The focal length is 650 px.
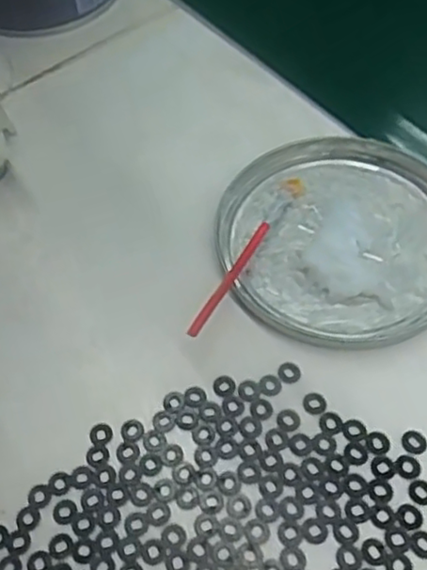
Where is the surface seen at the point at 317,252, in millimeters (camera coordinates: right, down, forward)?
(54, -17, 346)

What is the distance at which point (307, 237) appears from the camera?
363 millimetres

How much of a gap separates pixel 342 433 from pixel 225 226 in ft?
0.43

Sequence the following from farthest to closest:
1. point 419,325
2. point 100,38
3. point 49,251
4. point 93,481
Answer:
point 100,38 > point 49,251 > point 419,325 > point 93,481

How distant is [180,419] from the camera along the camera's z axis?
0.998ft

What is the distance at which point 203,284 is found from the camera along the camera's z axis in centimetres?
34.9

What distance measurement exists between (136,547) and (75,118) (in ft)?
0.86

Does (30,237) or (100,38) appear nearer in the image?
(30,237)

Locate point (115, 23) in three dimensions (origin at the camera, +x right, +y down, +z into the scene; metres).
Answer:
(-0.073, -0.194, 0.476)

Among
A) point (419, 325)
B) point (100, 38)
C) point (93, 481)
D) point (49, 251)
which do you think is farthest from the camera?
point (100, 38)

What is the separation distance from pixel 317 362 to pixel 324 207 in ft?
0.31

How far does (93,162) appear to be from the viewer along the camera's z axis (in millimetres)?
392

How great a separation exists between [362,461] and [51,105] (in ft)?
0.95

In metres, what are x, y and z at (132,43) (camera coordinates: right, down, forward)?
(-0.056, -0.167, 0.445)

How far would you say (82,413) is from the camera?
30.9 cm

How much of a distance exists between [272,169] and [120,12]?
19.8 centimetres

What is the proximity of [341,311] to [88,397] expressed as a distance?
0.438 feet

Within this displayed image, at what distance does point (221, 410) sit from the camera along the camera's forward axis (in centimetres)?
30.8

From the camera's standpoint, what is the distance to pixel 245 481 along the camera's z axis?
0.29 m

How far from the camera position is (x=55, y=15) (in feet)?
1.48

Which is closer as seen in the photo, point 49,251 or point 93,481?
point 93,481

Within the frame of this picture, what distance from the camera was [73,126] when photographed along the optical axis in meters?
0.40

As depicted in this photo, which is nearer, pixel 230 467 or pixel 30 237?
pixel 230 467
